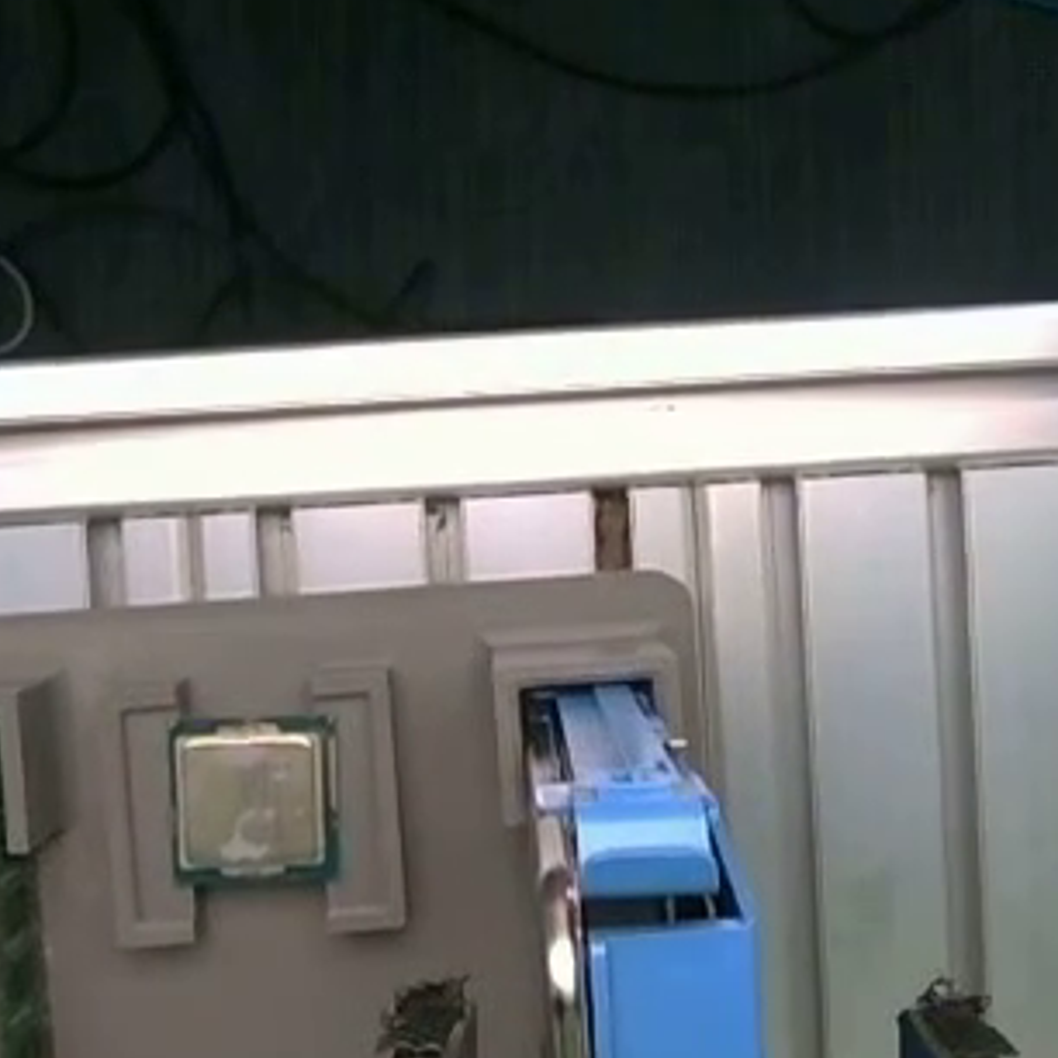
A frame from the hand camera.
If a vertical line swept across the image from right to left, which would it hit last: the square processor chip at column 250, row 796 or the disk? The square processor chip
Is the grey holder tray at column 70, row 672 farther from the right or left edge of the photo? Right
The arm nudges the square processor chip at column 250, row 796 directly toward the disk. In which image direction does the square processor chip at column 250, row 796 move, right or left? Right
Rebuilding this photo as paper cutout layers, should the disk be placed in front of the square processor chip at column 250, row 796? Yes
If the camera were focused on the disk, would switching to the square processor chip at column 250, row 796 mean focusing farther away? Yes
